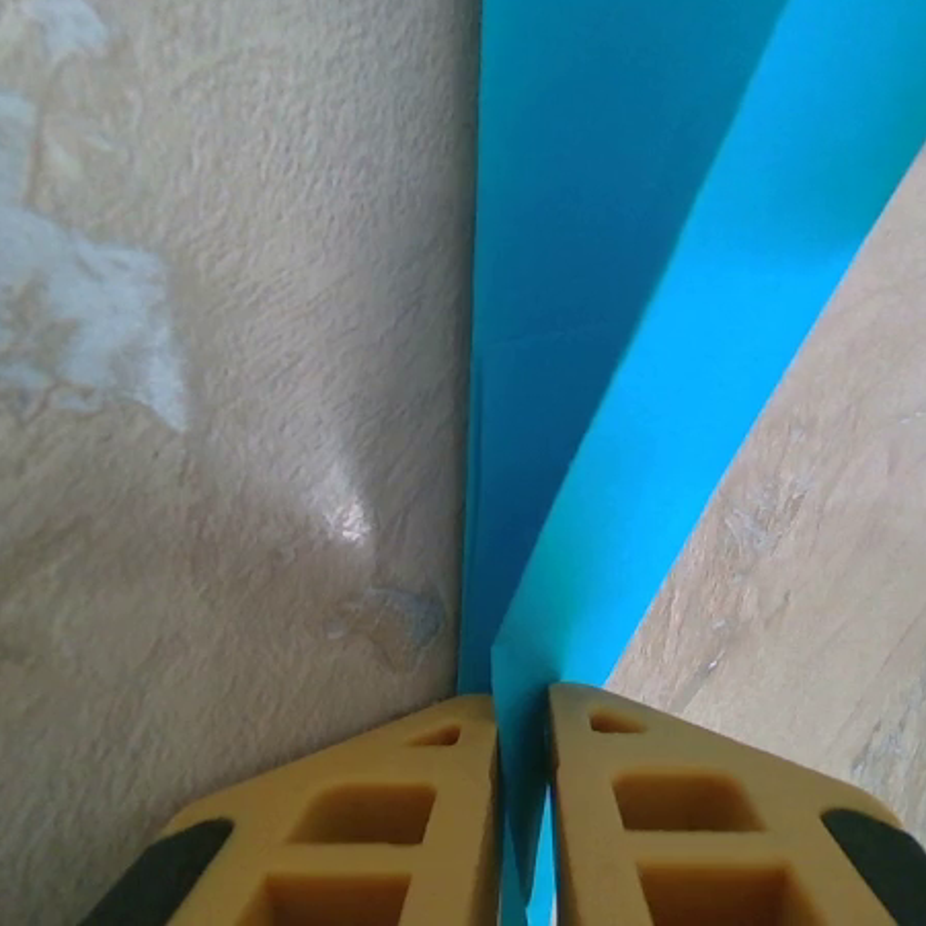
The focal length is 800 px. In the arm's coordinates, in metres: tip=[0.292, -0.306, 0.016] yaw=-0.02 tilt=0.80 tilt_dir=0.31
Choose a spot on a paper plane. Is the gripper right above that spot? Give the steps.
Paper plane: pixel (643, 249)
Spot straight below the gripper: (499, 708)
Offset right in the picture ≈ 0.007 m
Offset up in the picture ≈ 0.054 m
Picture right, in the arm's axes = (cos(yaw), sin(yaw)) = (cos(-0.02), sin(-0.02)) = (1.000, -0.020)
Picture up, in the arm's axes = (-sin(yaw), cos(yaw)) = (0.020, 1.000)
Move = offset right × picture right + offset up × picture up = 0.007 × (1.000, -0.020) + 0.054 × (0.020, 1.000) = (0.008, 0.054) m
New position = tip + move = (0.292, -0.306) + (0.008, 0.054) = (0.300, -0.252) m
Length of the move = √(0.008² + 0.054²) = 0.055 m
Lined up (within 0.02 m)? 0.055 ≥ 0.02, so no
